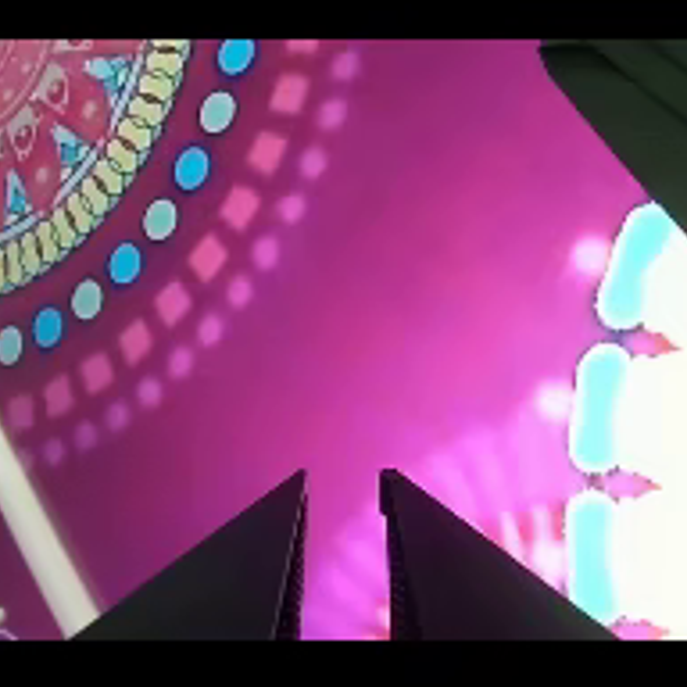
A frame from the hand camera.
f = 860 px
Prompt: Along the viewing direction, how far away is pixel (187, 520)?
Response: Approximately 0.424 meters.

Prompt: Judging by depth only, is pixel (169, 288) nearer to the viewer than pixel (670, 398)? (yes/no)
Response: no

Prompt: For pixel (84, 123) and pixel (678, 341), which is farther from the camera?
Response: Pixel (84, 123) is deeper.

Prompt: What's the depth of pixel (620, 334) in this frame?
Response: About 0.327 meters.

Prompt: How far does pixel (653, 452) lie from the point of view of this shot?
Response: Looks like 0.316 meters.

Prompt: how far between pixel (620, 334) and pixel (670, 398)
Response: 0.030 meters or so.

